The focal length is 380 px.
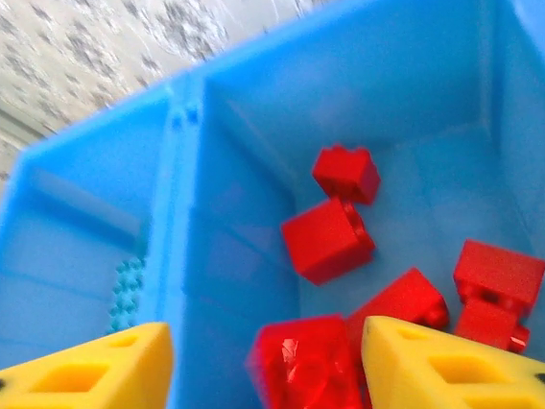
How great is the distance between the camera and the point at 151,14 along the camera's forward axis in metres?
0.246

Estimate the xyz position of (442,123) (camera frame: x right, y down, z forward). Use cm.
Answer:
(10.0, -4.8, 22.1)

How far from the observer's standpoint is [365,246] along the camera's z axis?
0.686 feet

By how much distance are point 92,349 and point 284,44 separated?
0.501ft

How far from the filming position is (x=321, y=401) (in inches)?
5.30

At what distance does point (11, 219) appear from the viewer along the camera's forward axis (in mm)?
236

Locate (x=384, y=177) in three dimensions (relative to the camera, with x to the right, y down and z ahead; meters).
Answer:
(0.072, -0.018, 0.242)

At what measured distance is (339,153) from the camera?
0.756 feet

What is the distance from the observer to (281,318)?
205mm

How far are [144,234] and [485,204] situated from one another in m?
0.255

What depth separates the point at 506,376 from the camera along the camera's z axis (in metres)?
0.064

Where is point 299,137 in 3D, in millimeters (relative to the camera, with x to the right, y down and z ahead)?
(17, -41, 232)

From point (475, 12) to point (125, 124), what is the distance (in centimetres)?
18.9

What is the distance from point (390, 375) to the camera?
76mm

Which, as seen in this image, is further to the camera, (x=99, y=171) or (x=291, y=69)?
(x=99, y=171)

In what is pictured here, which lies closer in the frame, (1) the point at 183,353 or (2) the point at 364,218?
(1) the point at 183,353

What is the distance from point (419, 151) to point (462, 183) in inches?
1.31

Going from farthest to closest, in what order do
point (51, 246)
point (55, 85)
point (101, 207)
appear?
point (55, 85)
point (101, 207)
point (51, 246)

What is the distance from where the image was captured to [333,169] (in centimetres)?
22.8

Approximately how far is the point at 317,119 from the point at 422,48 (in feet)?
0.220

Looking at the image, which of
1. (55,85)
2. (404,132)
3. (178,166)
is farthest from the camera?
(55,85)

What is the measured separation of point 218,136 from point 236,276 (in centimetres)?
7.1

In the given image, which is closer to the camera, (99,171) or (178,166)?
(178,166)
